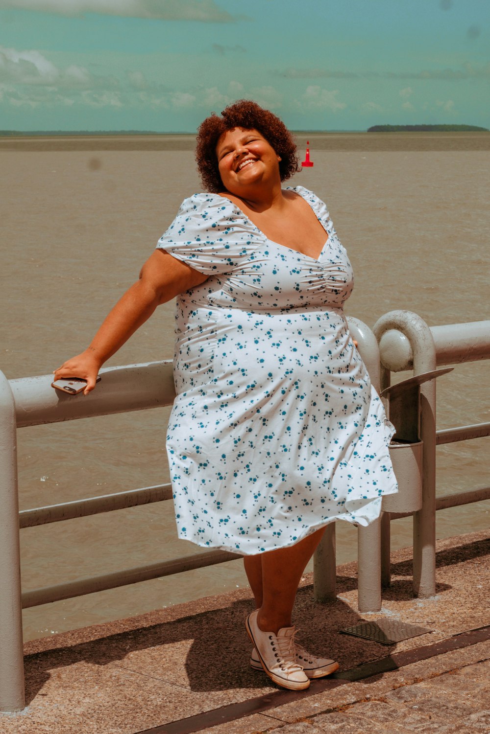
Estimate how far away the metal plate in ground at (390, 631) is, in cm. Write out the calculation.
Edges: (339, 631), (430, 632)
Real size ≈ 28.2 cm
Size in pixels = √((430 - 339)² + (632 - 631)²) = 91 px
Focal length ≈ 1130 px
Depth = focal length × real size / size in pixels = 1130 × 28.2 / 91 = 350.2 cm
